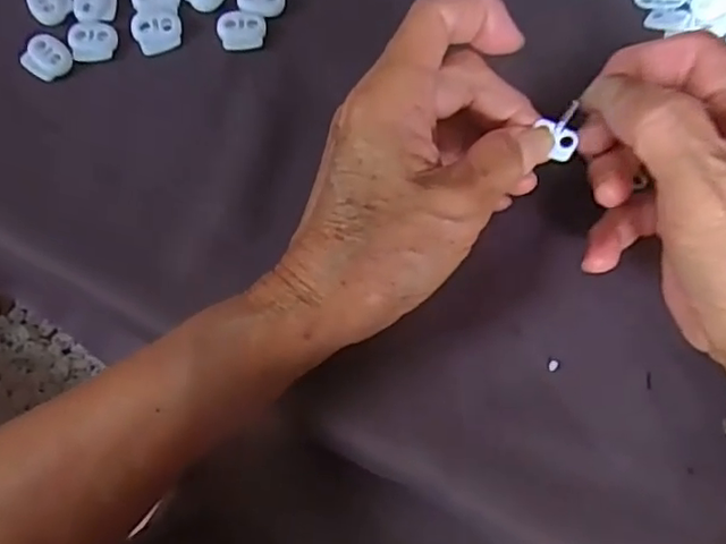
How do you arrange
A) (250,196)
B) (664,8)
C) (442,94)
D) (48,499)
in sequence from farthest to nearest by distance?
(664,8), (250,196), (442,94), (48,499)

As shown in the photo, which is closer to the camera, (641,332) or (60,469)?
(60,469)

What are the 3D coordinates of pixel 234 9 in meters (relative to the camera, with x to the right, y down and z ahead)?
(-0.061, -0.124, 0.324)

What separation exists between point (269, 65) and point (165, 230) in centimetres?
9.1

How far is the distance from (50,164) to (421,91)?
0.172 metres

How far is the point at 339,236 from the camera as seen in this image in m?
0.234

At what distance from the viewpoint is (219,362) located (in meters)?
0.229

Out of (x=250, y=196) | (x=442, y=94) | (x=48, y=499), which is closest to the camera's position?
(x=48, y=499)

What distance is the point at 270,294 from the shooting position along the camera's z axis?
0.238 m

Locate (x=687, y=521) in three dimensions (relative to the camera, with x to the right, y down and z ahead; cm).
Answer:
(12.3, 9.5, 27.1)

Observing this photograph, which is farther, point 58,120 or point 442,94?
point 58,120

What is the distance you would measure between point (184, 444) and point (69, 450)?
0.122 feet

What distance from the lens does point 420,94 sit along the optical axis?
24.4 centimetres

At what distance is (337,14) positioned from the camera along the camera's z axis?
1.066ft

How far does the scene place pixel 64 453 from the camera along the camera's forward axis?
22.0 cm

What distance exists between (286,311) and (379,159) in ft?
0.197

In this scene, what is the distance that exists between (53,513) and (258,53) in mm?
212

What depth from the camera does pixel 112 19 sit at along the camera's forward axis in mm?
319

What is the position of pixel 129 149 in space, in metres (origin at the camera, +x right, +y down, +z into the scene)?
(-0.105, -0.056, 0.307)

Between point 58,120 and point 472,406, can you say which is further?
point 58,120

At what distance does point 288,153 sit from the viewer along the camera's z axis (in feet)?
0.987

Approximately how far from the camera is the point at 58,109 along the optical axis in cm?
31.1

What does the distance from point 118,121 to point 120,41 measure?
0.039m
